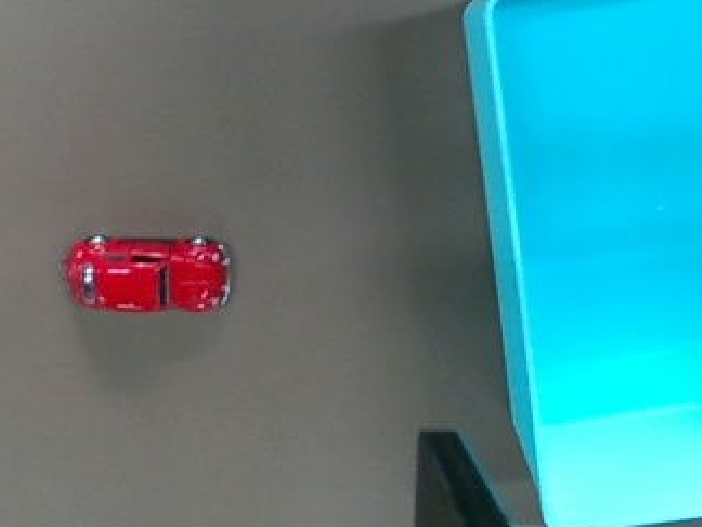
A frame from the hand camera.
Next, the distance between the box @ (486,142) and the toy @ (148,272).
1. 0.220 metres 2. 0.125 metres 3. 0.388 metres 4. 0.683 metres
1
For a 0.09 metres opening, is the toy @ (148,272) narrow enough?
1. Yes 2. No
1
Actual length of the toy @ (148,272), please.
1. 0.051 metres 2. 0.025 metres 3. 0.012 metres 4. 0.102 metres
4
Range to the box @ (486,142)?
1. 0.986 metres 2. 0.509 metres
2
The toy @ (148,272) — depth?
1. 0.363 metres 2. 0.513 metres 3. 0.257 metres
2
